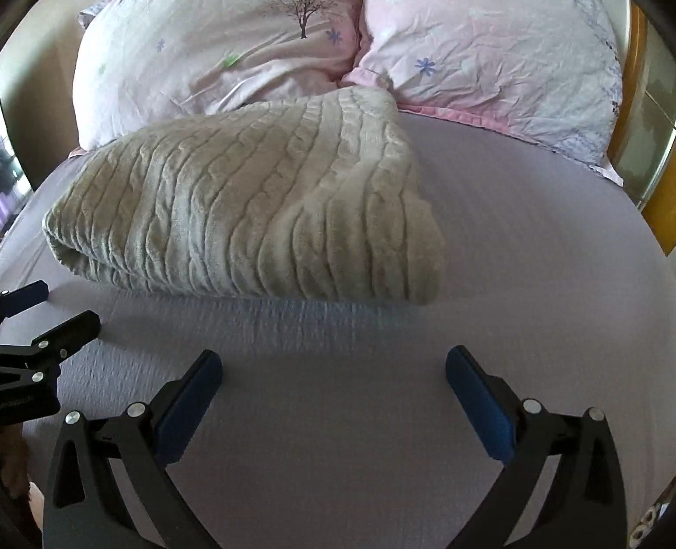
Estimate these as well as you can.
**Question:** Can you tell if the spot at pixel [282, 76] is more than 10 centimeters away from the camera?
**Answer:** Yes

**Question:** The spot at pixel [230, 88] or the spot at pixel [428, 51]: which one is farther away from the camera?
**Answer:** The spot at pixel [230, 88]

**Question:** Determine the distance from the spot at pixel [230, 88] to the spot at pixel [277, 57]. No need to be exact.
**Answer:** About 7 centimeters

